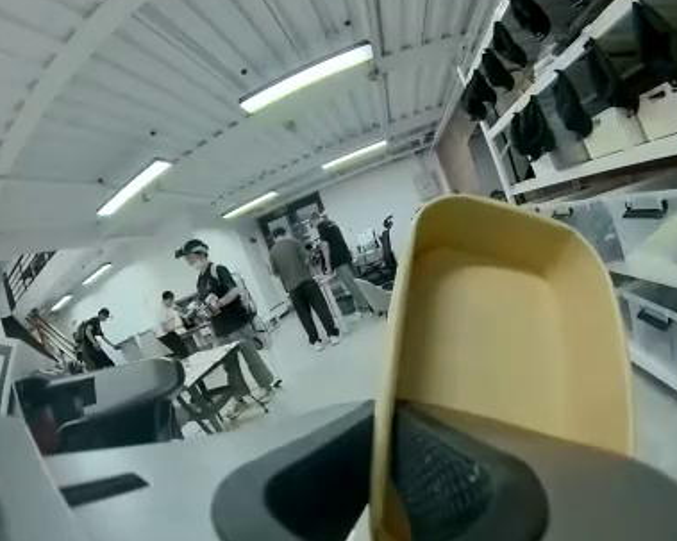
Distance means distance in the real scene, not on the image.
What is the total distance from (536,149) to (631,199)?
0.715 m

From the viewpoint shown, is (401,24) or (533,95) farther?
(401,24)

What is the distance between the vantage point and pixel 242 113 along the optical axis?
9.367ft

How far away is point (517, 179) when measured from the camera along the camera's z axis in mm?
1639

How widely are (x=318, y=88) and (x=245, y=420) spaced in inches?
138.33

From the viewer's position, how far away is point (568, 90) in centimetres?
63.9

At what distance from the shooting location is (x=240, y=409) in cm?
231.7

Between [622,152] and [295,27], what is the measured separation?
8.048 ft

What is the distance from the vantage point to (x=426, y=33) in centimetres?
222.6

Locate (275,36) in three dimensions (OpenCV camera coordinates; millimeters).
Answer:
(-600, -1949, 1861)

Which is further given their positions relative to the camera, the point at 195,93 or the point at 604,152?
the point at 195,93

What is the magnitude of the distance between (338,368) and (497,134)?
7.982ft

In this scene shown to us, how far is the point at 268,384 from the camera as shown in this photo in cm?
249.3

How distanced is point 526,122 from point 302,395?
8.184 feet

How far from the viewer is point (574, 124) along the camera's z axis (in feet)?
2.197

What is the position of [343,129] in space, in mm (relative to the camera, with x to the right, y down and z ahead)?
(36, -2366, 4236)

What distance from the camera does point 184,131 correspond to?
9.022 ft

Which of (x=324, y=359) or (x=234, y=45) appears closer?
(x=234, y=45)

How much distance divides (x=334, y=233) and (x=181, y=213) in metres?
3.001

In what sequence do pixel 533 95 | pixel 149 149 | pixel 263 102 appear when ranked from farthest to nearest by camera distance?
1. pixel 149 149
2. pixel 263 102
3. pixel 533 95

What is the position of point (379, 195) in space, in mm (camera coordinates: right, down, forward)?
(765, -1444, 5012)

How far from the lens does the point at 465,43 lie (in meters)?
2.210

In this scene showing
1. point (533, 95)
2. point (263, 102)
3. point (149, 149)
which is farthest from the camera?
point (149, 149)
